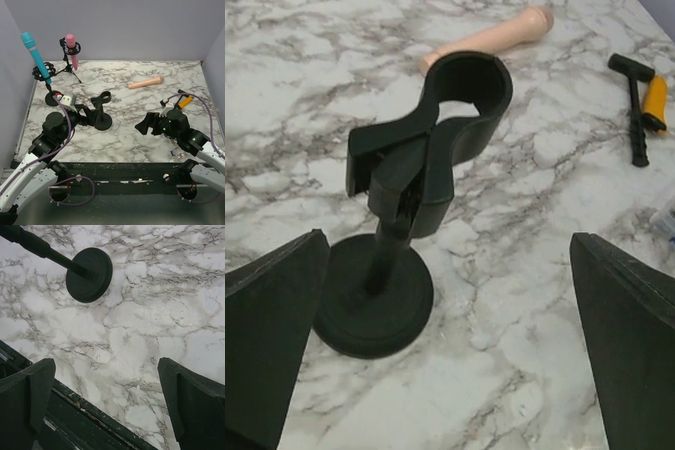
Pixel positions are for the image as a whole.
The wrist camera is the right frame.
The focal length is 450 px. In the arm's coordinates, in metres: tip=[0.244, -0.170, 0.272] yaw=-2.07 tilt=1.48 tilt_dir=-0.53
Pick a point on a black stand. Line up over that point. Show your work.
Black stand: at (408, 178)
Going straight down, the gripper lands at: (360, 389)
Gap right in the image ≈ -0.012 m (measured parallel to the ground, though from here the point appears right of the landing spot)
Gap up in the image ≈ 0.043 m
Image right, in the arm's axes = (cos(yaw), sin(yaw)) = (cos(-2.07), sin(-2.07)) = (-0.479, -0.878)
Image up, in the arm's axes = (-sin(yaw), cos(yaw)) = (0.878, -0.479)
Move = gap right · image right + gap up · image up = -0.012 · (-0.479, -0.878) + 0.043 · (0.878, -0.479) = (0.044, -0.010) m
Goal = tip + move = (0.244, -0.170) + (0.044, -0.010) = (0.288, -0.180) m
Distance to move = √(0.044² + (-0.010)²) = 0.045 m
Lined up before moving (within 0.02 m)? 0.045 ≥ 0.02, so no
